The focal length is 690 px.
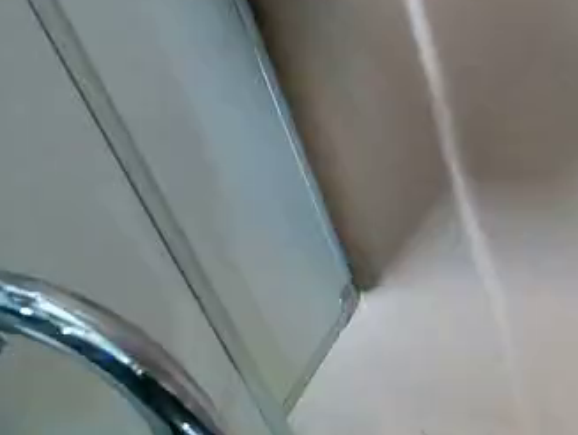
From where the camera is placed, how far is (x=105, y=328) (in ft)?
0.43

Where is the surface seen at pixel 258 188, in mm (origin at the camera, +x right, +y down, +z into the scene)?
(-12, -12, 299)

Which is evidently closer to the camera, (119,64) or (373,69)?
(119,64)

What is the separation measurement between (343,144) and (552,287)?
0.386 ft

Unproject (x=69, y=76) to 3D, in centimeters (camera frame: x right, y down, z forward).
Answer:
(-6.7, -4.3, 22.3)

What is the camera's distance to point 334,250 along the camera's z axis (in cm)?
35.1

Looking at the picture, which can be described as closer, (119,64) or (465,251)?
(119,64)

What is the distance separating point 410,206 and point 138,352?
0.703ft

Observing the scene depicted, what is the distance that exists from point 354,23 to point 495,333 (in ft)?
0.57

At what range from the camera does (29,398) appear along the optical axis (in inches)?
7.89

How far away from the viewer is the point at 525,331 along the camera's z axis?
33.2cm

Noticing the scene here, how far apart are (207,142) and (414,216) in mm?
109

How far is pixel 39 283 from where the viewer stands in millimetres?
142

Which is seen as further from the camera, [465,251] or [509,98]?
[465,251]

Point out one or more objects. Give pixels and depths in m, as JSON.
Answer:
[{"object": "lid", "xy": [0, 186], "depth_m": 0.202}, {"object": "curved handle", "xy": [89, 345], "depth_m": 0.129}]

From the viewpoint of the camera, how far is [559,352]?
1.079 feet

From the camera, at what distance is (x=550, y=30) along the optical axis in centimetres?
23.8

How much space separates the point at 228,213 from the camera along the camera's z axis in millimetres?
282
